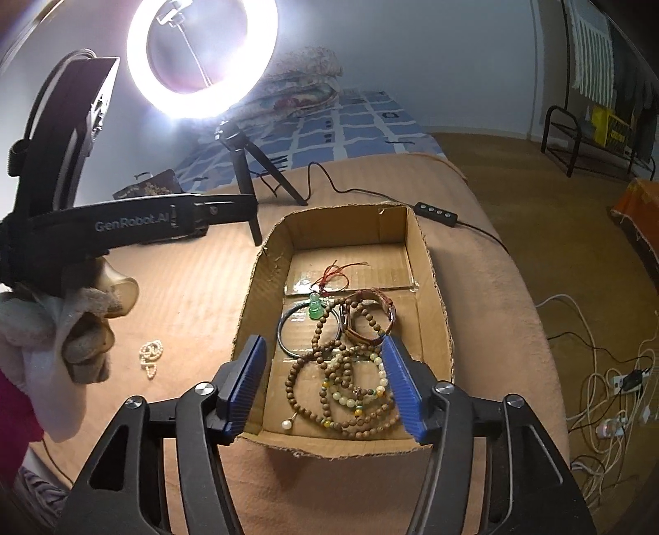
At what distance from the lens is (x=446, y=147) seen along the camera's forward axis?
120.1 cm

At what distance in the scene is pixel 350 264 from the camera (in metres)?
0.313

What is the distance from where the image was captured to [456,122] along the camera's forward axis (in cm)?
129.0

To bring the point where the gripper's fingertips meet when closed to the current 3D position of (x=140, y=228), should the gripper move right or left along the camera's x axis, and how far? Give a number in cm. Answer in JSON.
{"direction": "left", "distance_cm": 7.4}

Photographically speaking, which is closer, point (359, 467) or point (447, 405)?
point (447, 405)

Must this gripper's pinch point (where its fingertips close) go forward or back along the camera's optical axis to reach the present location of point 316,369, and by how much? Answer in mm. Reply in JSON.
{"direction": "forward", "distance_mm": 107}

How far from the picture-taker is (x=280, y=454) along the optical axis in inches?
7.50

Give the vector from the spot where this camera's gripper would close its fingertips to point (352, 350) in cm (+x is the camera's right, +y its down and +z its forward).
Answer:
(2.6, 3.8, 10.6)

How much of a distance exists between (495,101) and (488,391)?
184.1cm

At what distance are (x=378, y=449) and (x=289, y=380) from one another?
0.372 feet

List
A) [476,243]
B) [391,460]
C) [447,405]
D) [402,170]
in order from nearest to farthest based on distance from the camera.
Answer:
[447,405]
[391,460]
[476,243]
[402,170]

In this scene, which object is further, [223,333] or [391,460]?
[223,333]

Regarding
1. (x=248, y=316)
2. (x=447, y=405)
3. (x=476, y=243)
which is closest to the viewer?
(x=447, y=405)

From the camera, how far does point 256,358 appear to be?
102mm

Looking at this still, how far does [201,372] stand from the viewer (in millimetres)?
260

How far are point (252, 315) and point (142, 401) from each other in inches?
7.02

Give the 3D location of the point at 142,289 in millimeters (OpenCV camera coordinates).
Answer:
(-341, 29, 387)

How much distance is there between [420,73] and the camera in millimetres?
1078

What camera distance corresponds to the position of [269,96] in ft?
2.875

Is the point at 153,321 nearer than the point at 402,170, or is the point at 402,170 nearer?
the point at 153,321

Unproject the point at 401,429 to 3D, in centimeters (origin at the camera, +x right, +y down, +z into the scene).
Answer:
(6.8, 13.6, 18.3)

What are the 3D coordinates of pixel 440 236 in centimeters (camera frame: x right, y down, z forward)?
(16.2, -5.1, 32.7)

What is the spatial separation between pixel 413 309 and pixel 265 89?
1.064 meters

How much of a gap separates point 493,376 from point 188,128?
134.4 centimetres

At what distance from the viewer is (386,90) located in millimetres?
1197

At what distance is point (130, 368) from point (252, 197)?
0.330m

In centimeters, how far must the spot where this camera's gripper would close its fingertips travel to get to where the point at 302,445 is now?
10.8
